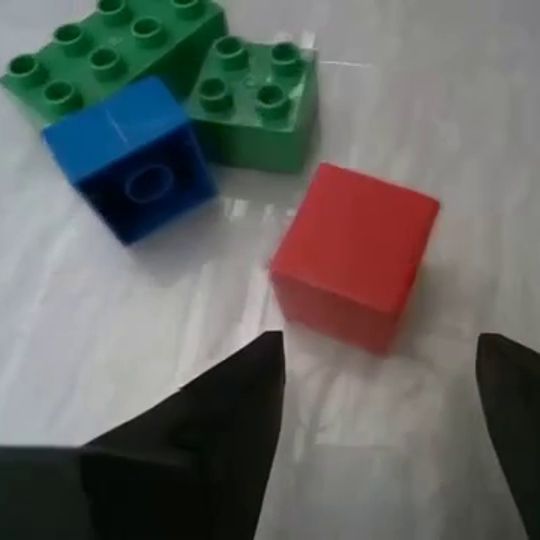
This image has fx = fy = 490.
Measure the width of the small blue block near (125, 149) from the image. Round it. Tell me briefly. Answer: My estimate is 3 cm.
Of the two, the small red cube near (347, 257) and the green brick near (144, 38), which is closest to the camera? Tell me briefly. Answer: The small red cube is in front.
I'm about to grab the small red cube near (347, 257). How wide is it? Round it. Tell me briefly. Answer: roughly 3 cm
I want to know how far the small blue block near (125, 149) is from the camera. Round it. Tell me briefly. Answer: Looks like 11 cm.
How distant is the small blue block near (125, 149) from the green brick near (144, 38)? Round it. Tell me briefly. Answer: It comes to 5 cm.
